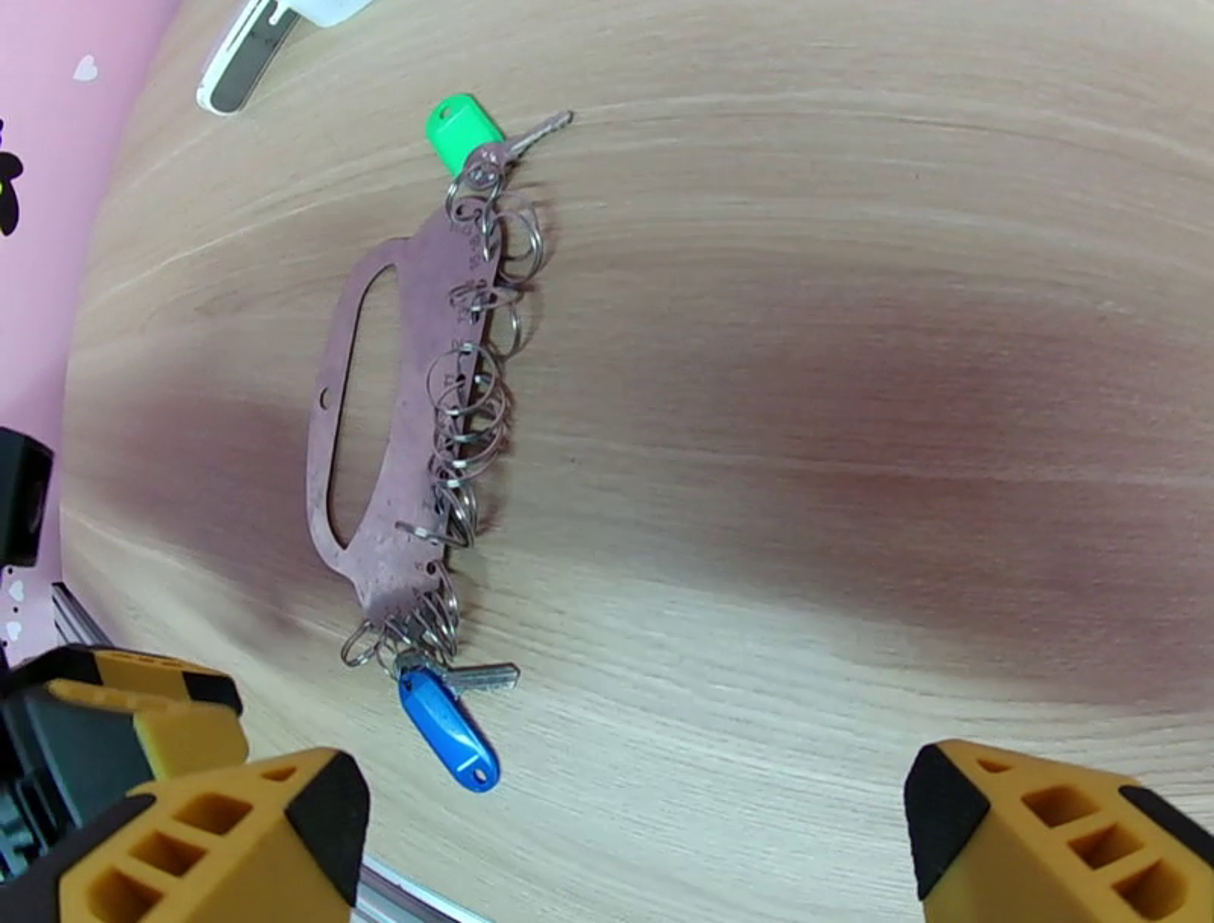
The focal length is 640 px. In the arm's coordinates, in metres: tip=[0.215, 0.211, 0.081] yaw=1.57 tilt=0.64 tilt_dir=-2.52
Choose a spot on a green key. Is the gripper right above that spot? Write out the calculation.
Green key: at (462, 126)
Going straight down, the gripper lands at: (753, 677)
Gap right in the image ≈ -0.093 m
Gap up in the image ≈ 0.175 m
Image right, in the arm's axes = (cos(yaw), sin(yaw)) = (cos(1.57), sin(1.57)) = (0.001, 1.000)
Image up, in the arm's axes = (-sin(yaw), cos(yaw)) = (-1.000, 0.001)
Move = gap right · image right + gap up · image up = -0.093 · (0.001, 1.000) + 0.175 · (-1.000, 0.001) = (-0.175, -0.093) m
Target = tip + move = (0.215, 0.211) + (-0.175, -0.093) = (0.040, 0.118) m
Length of the move = √((-0.175)² + (-0.093)²) = 0.198 m
Lined up (within 0.02 m)? 0.198 ≥ 0.02, so no
